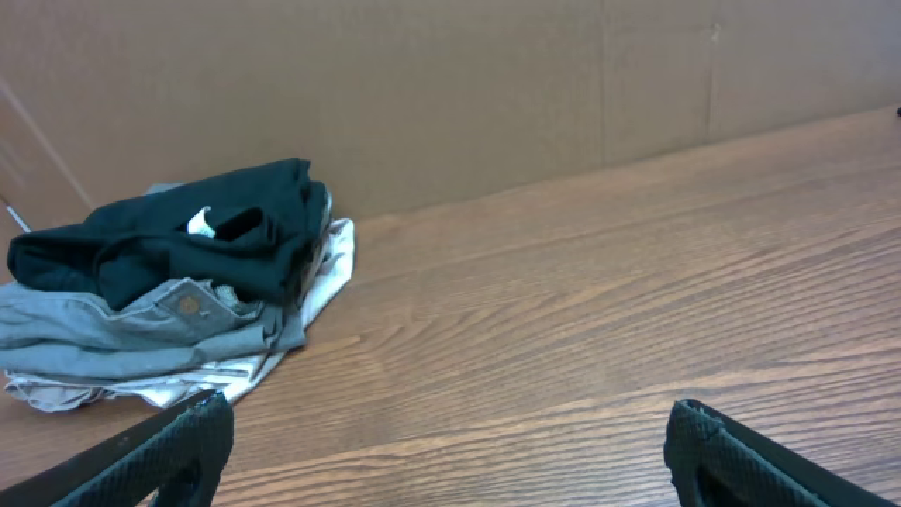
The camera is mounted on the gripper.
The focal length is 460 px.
- What's the remaining forward stroke to the black garment at <114, 255>? A rough figure will do.
- ~270 millimeters
- left or right of the gripper, the cloth at <51, 393>?
- left
- quick check: the black garment at <114, 255> left or right of the tool tip
- left
- If we only count the gripper's forward direction, how far is the cloth at <51, 393> from the fingertips? A rough figure will do.
- ~208 millimeters
